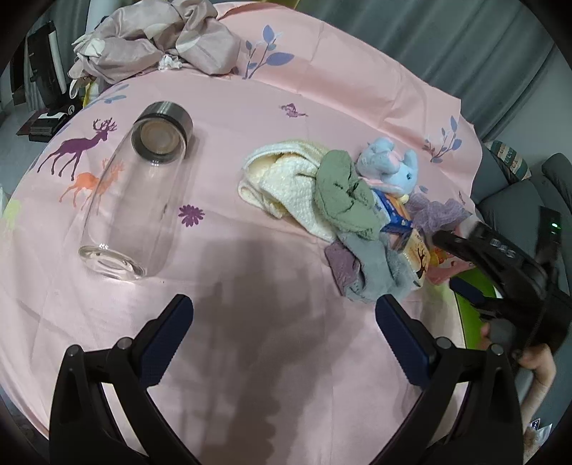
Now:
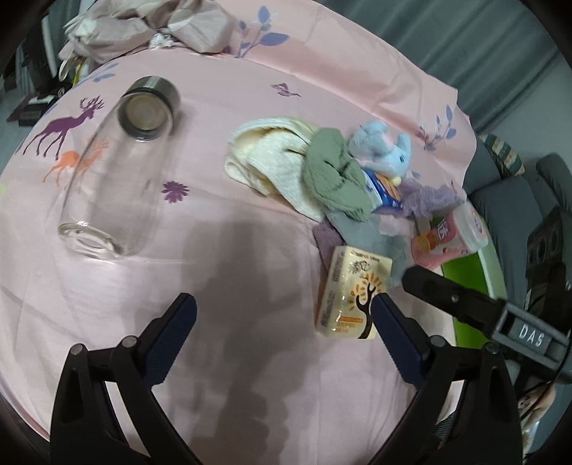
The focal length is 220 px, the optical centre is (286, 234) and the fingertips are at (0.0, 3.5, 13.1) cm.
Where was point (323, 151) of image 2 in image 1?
[332, 174]
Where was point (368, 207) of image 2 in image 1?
[377, 226]
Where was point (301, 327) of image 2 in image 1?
[313, 341]
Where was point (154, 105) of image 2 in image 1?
[168, 130]
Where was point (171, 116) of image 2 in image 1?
[184, 140]
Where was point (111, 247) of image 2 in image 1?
[131, 268]
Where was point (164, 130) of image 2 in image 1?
[179, 154]
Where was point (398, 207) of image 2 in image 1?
[407, 227]
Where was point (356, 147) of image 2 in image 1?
[364, 167]
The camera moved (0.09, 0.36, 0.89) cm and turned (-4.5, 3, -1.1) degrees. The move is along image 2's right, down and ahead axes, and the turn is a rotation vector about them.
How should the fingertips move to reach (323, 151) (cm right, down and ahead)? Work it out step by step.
Match in image 1: (332, 174)
Lens distortion: small
With the camera's turn undone = (332, 174) rotated by (4.5, -3, 1.1) degrees = (322, 156)
Disparity in y = 156 − 151 = 5 px, too small to triangulate
Depth by eye ≈ 18.7 cm
Right of the camera ≈ 3.3 cm
Down from the camera ≈ -7.5 cm
From the fingertips = (right, down, depth) − fingertips = (3.3, -7.5, 18.7) − (0.0, 3.5, 13.1) = (3.3, -11.0, 5.6) cm
Between the fingers? no
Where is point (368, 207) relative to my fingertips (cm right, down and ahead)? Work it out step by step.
Match in image 1: (377, 226)
Lens distortion: small
With the camera's turn undone = (377, 226) rotated by (4.5, -3, 1.1) degrees = (365, 211)
Disparity in y = 211 − 207 = 4 px, too small to triangulate
Depth by eye ≈ 19.9 cm
Right of the camera ≈ 7.8 cm
Down from the camera ≈ -2.6 cm
From the fingertips = (right, down, depth) − fingertips = (7.8, -2.6, 19.9) − (0.0, 3.5, 13.1) = (7.8, -6.1, 6.8) cm
Between the fingers? no
